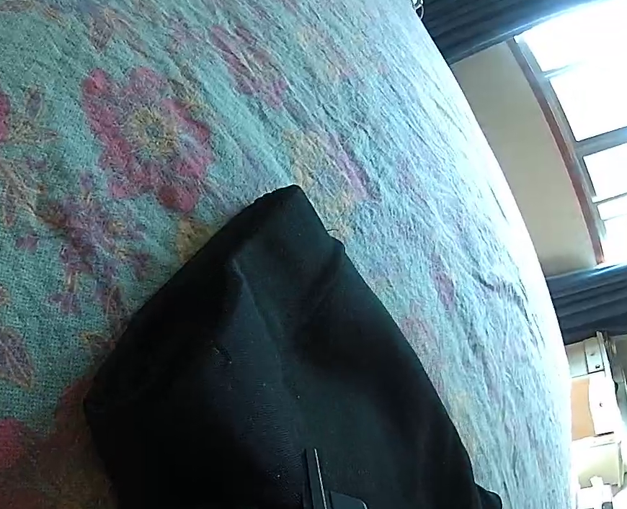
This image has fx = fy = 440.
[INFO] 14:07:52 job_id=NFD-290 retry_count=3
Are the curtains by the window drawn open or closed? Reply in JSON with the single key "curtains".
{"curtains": "open"}

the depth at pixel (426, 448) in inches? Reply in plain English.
Around 8.4 inches.

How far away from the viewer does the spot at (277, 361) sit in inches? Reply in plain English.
5.8 inches.

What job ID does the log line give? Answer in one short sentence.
The job ID is NFD-290.

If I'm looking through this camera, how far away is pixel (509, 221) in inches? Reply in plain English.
I'd say 44.2 inches.

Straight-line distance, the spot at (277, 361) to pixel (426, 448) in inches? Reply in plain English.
I'd say 4.7 inches.

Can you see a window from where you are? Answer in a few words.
Yes, a window is visible.

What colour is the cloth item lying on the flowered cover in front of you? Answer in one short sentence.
The cloth item is black.

